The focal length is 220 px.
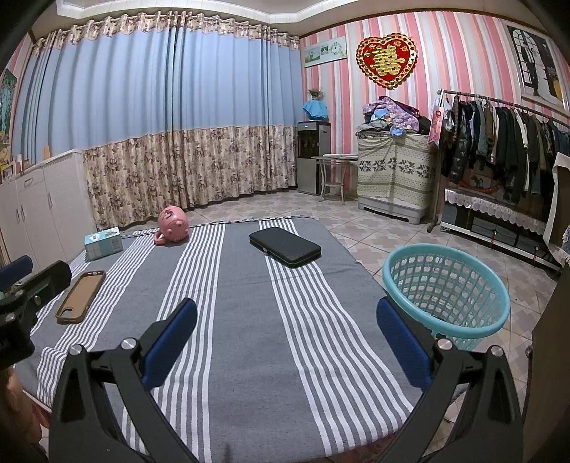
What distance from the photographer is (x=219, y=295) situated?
311mm

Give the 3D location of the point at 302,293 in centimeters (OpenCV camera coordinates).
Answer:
(2.5, 8.8, 31.4)

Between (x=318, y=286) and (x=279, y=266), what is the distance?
0.087 meters

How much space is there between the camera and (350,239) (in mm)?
1629

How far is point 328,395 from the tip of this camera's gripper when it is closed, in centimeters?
12.1

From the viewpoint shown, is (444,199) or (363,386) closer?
(363,386)

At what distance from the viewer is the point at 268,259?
41.4 cm

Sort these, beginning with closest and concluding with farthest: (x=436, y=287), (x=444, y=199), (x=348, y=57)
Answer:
(x=436, y=287) → (x=444, y=199) → (x=348, y=57)

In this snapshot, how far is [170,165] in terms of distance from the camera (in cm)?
210.0

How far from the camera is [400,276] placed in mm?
396

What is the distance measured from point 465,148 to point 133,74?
325.3 centimetres

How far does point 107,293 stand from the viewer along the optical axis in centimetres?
28.9

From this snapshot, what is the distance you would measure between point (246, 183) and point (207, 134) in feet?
2.812

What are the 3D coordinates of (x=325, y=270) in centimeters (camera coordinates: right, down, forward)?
(6.7, 6.3, 36.9)

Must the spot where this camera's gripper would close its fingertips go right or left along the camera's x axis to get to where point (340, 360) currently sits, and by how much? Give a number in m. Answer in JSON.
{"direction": "right", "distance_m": 0.056}

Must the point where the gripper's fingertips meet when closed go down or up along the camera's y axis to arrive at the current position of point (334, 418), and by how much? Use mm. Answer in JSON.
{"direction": "down", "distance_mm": 120}

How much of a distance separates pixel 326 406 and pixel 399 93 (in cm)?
281.8

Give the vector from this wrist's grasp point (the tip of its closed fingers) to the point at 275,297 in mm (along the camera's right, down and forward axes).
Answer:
(-15, 56, 178)

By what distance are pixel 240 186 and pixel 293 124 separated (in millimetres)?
1237

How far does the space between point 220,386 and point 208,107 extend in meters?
2.733

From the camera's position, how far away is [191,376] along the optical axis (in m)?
0.170

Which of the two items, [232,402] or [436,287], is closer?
[232,402]

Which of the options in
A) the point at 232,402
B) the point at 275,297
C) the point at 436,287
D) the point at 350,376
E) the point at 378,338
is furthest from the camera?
the point at 436,287

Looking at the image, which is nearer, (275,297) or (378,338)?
(378,338)

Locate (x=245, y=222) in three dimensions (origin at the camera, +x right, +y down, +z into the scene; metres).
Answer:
(-0.111, -0.031, 0.595)

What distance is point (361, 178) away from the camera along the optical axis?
2.212 meters

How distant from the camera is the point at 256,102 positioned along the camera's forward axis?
2.524m
